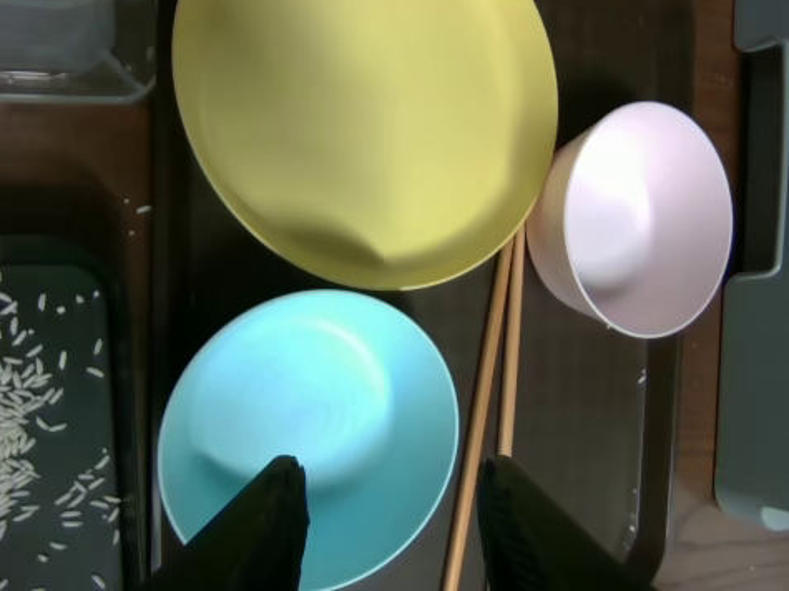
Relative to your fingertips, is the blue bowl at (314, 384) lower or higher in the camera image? The blue bowl at (314, 384) is higher in the camera image.
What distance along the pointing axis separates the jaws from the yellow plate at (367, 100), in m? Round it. 0.20 meters ahead.
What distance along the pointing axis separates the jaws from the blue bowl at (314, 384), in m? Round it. 0.14 meters ahead.
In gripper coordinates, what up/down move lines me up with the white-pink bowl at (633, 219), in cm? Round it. The gripper should go 3 centimeters down.
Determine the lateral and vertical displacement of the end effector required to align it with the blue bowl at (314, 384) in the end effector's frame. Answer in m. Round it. Move 0.03 meters left and 0.08 meters down.
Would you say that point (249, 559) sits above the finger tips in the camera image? No.
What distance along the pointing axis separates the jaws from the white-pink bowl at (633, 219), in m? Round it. 0.24 meters ahead.
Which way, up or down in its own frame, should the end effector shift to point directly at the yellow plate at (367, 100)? You'd move up.
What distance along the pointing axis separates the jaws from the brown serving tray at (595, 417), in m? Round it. 0.19 meters ahead.
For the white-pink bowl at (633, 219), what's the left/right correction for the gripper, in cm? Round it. It comes to 15 centimeters right.
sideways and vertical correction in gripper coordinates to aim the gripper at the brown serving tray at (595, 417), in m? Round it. It's 0.13 meters right and 0.14 meters down.
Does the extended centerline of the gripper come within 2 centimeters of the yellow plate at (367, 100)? no
